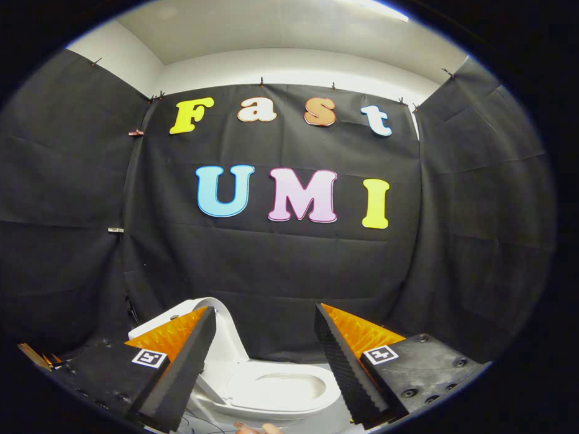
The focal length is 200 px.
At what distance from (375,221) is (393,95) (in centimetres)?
135.8

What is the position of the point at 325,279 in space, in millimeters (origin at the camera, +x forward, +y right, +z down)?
(995, 194, 367)

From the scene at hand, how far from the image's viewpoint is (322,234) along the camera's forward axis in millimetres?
1030

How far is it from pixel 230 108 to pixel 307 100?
546 millimetres

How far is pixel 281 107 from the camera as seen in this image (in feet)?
3.917

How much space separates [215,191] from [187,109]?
2.654 ft

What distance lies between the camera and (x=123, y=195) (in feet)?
3.098

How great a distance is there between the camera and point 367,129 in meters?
1.204

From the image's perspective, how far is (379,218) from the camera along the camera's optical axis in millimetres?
1069

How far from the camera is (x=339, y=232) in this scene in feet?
3.406

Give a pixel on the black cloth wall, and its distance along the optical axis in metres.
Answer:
[266,274], 0.985 metres

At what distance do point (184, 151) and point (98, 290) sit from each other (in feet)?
3.660

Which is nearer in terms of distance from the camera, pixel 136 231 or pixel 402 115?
pixel 136 231

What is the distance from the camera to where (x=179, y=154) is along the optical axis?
1.065 m

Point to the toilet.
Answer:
[276, 385]

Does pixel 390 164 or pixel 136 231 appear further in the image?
pixel 390 164

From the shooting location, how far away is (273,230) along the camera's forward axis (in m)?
1.019

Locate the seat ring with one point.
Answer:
(298, 400)

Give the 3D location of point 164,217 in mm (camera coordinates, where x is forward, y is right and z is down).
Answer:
(983, -689, -7)
